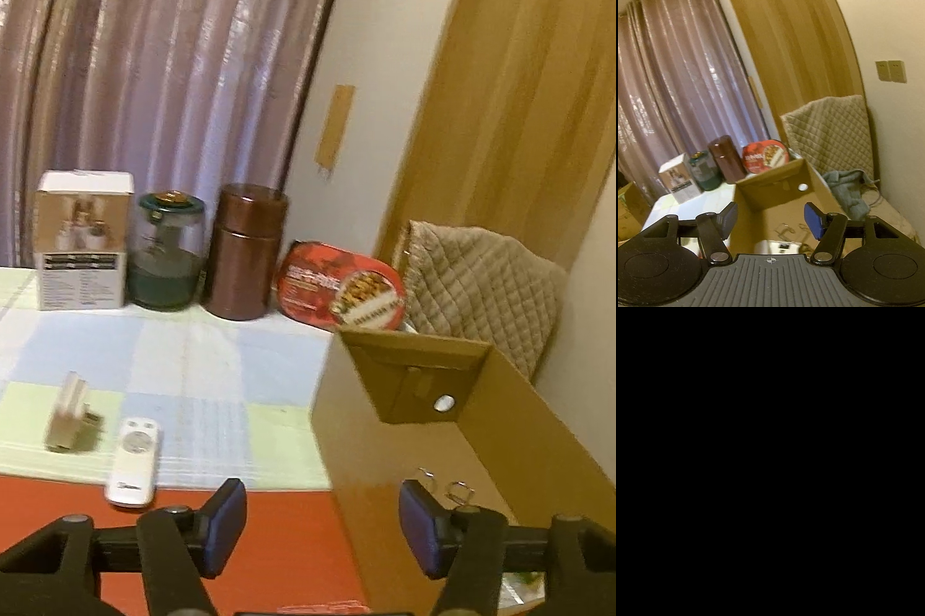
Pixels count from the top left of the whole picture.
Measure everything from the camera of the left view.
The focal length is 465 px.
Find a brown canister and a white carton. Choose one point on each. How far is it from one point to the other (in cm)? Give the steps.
Brown canister: at (246, 251), depth ≈ 65.6 cm
White carton: at (83, 256), depth ≈ 57.1 cm
Gap in the image plane ≈ 22.3 cm
Depth gap = 65.6 - 57.1 = 8.5 cm
Distance = √(gap in the image plane² + depth gap²) = √(22.3² + 8.5²) = 23.9 cm
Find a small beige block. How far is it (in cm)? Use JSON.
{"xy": [70, 419], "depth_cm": 38.7}
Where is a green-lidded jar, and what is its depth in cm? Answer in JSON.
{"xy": [166, 256], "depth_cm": 62.9}
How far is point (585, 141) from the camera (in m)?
0.782
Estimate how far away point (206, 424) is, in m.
0.503
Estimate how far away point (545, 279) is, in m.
0.888
